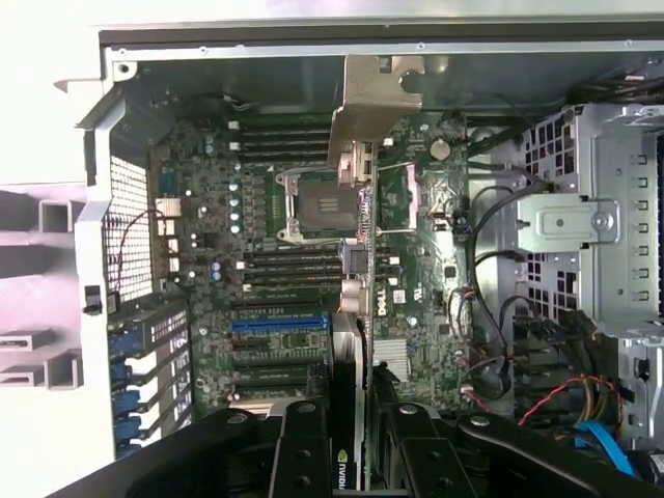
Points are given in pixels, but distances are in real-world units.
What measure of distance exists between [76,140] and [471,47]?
0.387m

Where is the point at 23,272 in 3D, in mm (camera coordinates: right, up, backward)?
(-295, -18, -387)

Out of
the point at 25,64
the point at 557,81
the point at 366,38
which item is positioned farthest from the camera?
the point at 25,64

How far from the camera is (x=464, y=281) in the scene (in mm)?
414

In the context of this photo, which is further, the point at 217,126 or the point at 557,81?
the point at 217,126

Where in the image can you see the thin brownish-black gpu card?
(355, 280)

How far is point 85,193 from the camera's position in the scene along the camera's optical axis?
0.416 m

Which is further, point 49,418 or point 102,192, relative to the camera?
point 49,418

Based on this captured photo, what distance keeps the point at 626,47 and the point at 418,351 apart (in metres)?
0.297

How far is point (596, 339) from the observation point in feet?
1.080

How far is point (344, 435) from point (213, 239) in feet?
1.011

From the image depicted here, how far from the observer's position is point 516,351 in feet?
1.221

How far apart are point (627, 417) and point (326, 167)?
1.110 ft

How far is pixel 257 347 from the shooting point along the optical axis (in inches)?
16.02

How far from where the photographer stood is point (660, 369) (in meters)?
0.316

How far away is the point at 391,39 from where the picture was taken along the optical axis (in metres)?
0.256

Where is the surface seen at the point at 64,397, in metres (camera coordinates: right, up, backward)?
(-0.280, -0.151, -0.424)

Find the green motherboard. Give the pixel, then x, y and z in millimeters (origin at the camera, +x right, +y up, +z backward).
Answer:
[420, 276], at (90, -23, -412)

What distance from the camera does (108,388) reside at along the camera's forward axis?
0.843 feet
